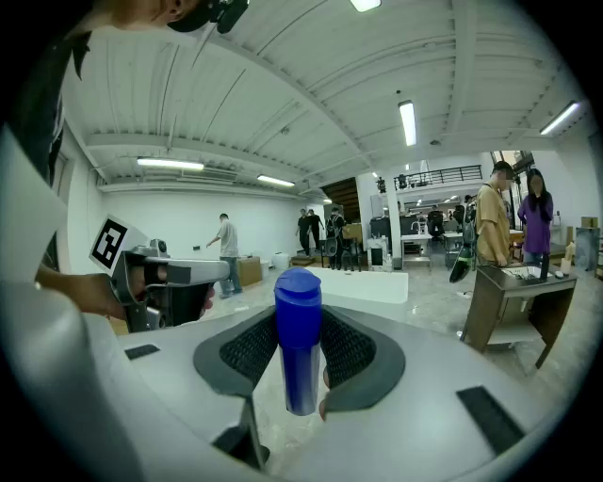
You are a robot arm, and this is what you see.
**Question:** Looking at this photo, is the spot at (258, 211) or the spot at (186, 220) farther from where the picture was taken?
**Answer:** Measured from the camera, the farther of the spot at (258, 211) and the spot at (186, 220) is the spot at (258, 211).

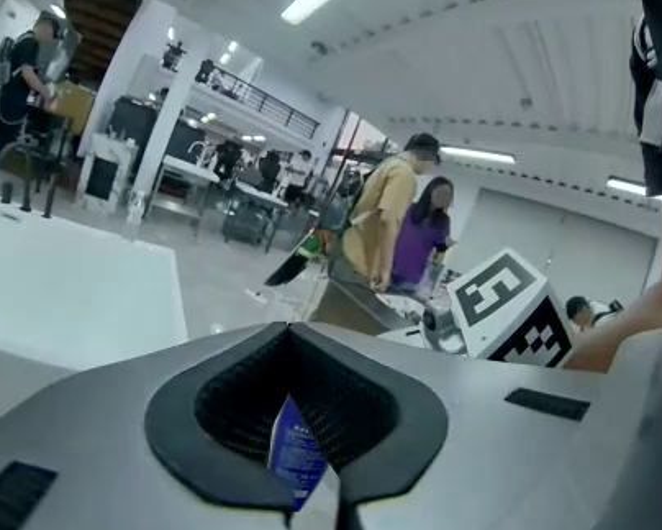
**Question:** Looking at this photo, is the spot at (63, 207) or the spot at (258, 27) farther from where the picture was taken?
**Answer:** Measured from the camera, the farther of the spot at (63, 207) and the spot at (258, 27) is the spot at (258, 27).

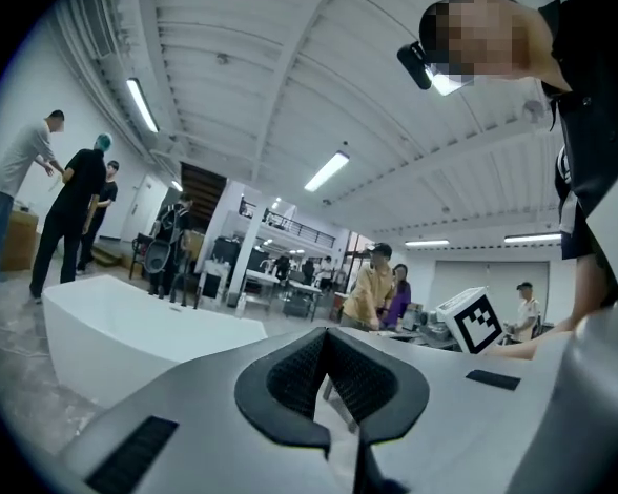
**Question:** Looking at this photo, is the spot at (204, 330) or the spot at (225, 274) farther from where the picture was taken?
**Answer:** Measured from the camera, the farther of the spot at (204, 330) and the spot at (225, 274) is the spot at (225, 274).

